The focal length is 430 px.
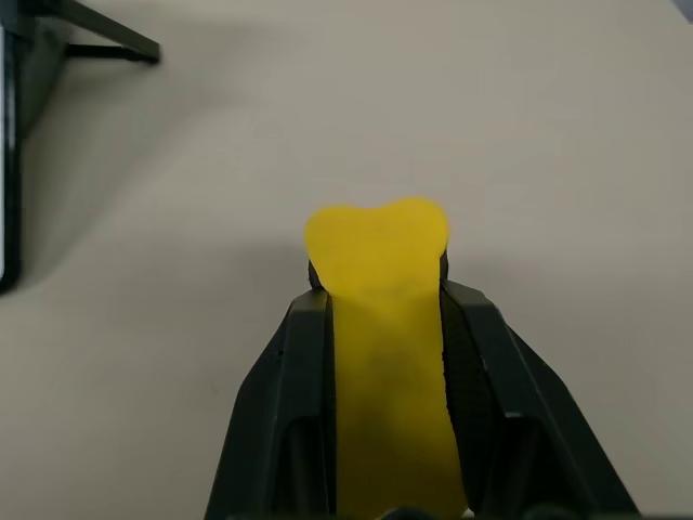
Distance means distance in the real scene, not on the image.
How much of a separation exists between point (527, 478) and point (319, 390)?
3.3 centimetres

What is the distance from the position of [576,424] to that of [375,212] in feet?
0.195

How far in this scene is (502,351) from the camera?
68 mm

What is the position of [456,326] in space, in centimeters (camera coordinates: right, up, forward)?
(2.1, -1.2, 7.9)

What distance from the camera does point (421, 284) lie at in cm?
9.2

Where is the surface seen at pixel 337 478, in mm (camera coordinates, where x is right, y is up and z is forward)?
(-1, -37, 71)

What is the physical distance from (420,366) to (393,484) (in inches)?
0.86

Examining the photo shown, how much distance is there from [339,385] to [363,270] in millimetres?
25

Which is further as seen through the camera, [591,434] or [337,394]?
[337,394]

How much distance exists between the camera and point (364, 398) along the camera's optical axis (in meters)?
0.082

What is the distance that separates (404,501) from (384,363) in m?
0.024

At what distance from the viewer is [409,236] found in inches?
3.89

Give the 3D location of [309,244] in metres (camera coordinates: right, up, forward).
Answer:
(-0.007, 0.003, 0.098)

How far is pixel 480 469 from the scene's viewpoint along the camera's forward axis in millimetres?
67

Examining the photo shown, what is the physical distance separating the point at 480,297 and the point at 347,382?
0.031m

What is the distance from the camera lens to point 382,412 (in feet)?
0.265

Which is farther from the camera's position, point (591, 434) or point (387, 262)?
point (387, 262)

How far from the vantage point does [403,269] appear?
9.4cm

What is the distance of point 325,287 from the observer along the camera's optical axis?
92 mm

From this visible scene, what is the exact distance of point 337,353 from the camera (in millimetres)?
85

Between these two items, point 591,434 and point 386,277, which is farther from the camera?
point 386,277
